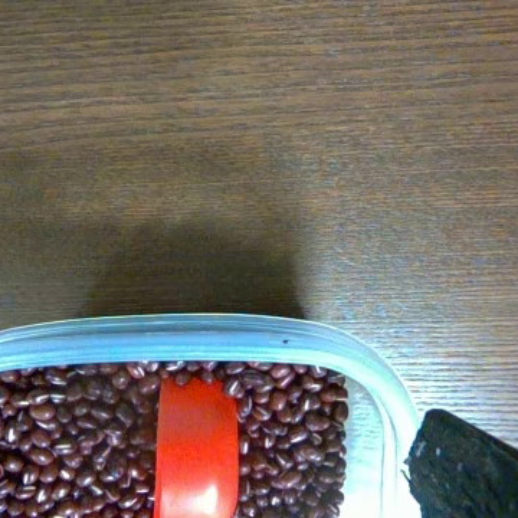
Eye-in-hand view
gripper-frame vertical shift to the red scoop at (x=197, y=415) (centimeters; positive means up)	-4.7
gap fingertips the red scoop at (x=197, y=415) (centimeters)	7.2
